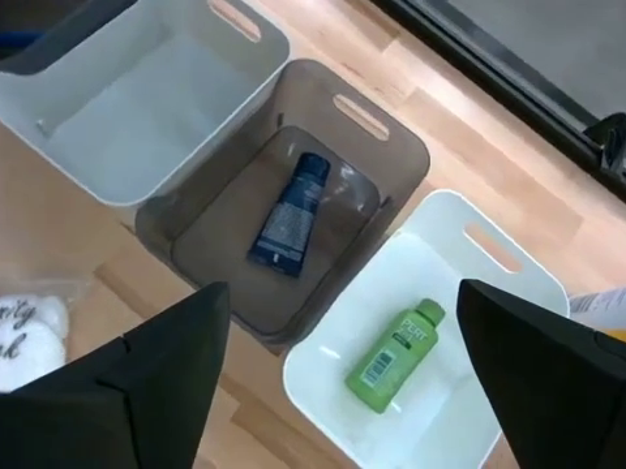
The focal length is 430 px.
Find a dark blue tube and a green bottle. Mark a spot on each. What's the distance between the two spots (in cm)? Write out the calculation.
Dark blue tube: at (279, 246), depth: about 35.6 cm
Green bottle: at (374, 379), depth: about 32.1 cm
Gap across the image: about 12.4 cm
Depth gap = 35.6 - 32.1 = 3.5 cm
Distance = sqrt(gap across the image^2 + depth gap^2) = sqrt(12.4^2 + 3.5^2) = 12.9 cm
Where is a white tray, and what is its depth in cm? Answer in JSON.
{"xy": [436, 430], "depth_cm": 33.5}
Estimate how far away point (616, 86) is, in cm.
177.0
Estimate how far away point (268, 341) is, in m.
0.34
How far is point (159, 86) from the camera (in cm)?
39.2
